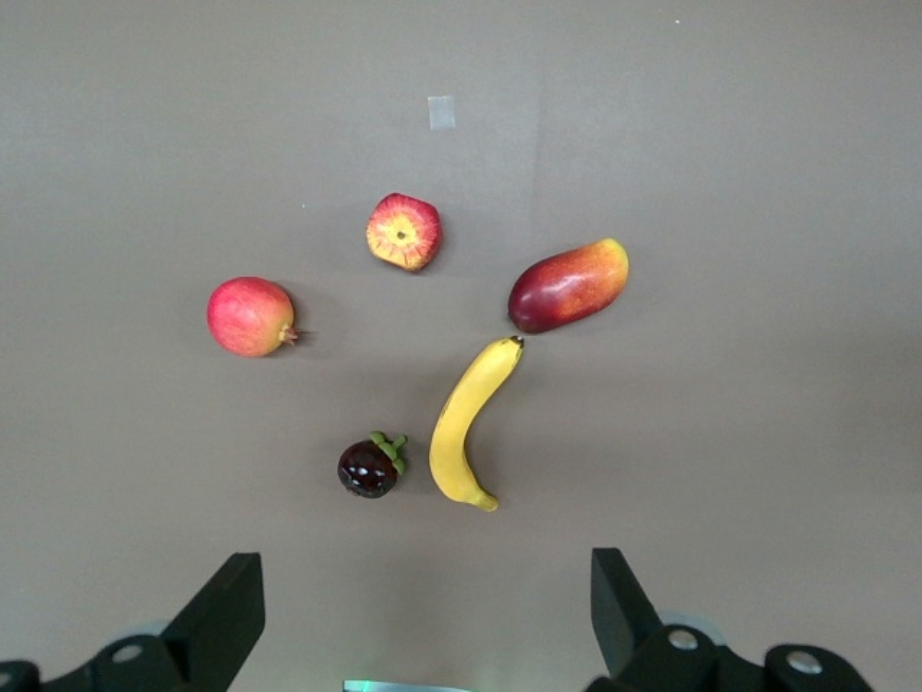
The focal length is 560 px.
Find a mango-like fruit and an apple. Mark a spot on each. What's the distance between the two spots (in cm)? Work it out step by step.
Mango-like fruit: at (578, 281), depth ≈ 49.9 cm
Apple: at (405, 227), depth ≈ 49.1 cm
Offset across the image ≈ 16.0 cm
Depth offset = 49.9 − 49.1 = 0.8 cm
Distance = √(offset across the image² + depth offset²) = √(16.0² + 0.8²) = 16.0 cm
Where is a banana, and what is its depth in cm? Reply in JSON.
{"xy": [450, 467], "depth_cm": 56.2}
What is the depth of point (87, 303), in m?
0.58
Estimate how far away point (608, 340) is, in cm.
56.3
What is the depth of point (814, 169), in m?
0.52
